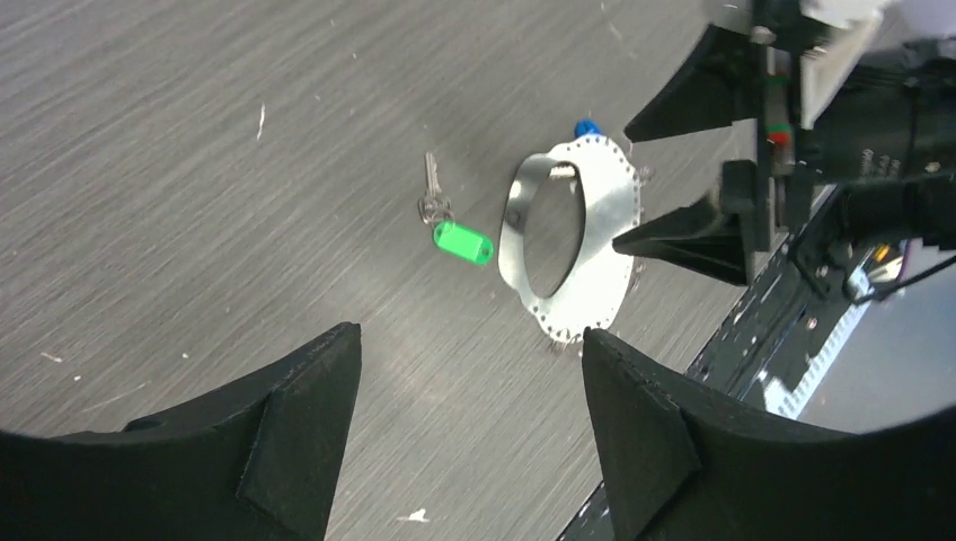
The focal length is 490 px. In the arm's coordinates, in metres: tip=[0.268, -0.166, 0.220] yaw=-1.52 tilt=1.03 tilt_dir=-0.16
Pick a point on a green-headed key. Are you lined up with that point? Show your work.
Green-headed key: at (459, 241)
Spot straight below the gripper: (378, 333)
Error right in the picture ≈ 0.058 m
Error up in the picture ≈ 0.068 m
Picture right, in the arm's axes = (cos(yaw), sin(yaw)) = (cos(-1.52), sin(-1.52)) = (0.051, -0.999)
Picture up, in the arm's axes = (-sin(yaw), cos(yaw)) = (0.999, 0.051)
Move = error right · picture right + error up · picture up = 0.058 · (0.051, -0.999) + 0.068 · (0.999, 0.051) = (0.071, -0.054) m
Target = tip + move = (0.268, -0.166) + (0.071, -0.054) = (0.339, -0.220) m
Length of the move = √(0.071² + (-0.054)²) = 0.089 m
Lined up (within 0.02 m)? 0.089 ≥ 0.02, so no
